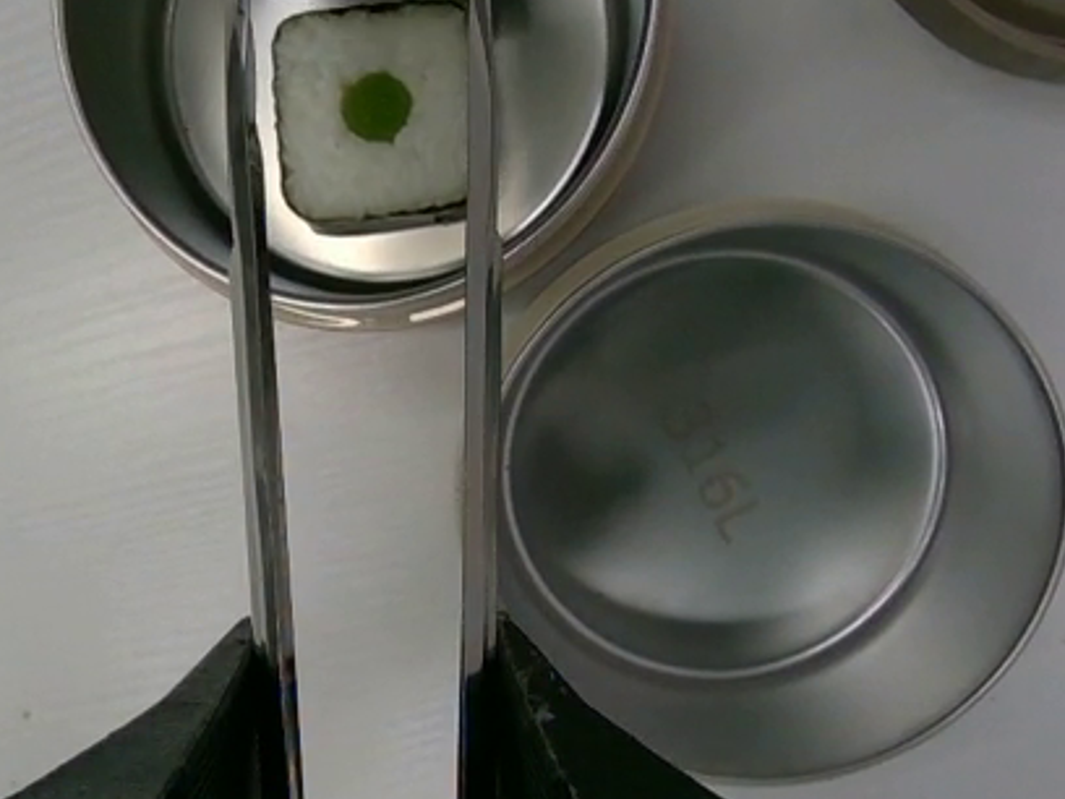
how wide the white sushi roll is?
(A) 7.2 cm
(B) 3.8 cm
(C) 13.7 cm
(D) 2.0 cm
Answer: B
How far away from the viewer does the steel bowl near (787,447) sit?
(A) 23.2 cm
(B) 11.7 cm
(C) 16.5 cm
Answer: A
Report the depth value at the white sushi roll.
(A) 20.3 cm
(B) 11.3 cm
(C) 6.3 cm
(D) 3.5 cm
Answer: A
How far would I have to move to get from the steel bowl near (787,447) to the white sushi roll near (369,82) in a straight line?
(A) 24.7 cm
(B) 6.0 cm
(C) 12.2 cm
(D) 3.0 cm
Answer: C
